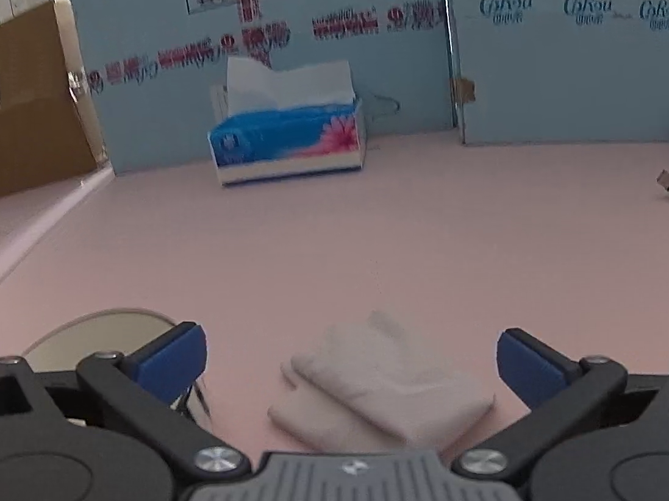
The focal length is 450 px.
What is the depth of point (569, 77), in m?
0.423
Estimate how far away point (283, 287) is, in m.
0.303
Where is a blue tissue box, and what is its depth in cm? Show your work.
Pixel: (277, 143)
Endpoints: (284, 109), (291, 175)
Apparent size = √((291 − 284)² + (175 − 109)²) = 66 px
Actual size ≈ 6.9 cm
Depth = focal length × actual size ÷ apparent size = 450 × 6.9 ÷ 66 = 47.0 cm
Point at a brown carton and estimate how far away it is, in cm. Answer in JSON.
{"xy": [2, 116], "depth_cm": 57.0}
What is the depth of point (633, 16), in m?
0.372
